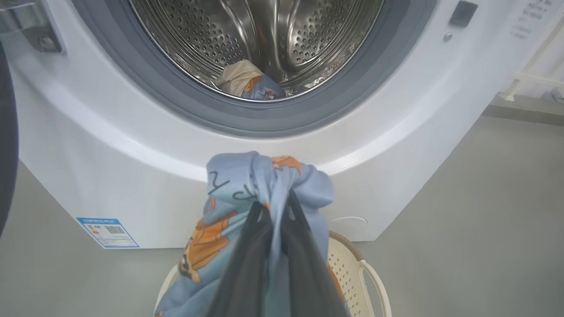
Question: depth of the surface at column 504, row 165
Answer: 86.7cm

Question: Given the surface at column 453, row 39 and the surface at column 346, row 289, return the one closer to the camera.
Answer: The surface at column 453, row 39

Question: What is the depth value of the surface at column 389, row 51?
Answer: 22.9cm

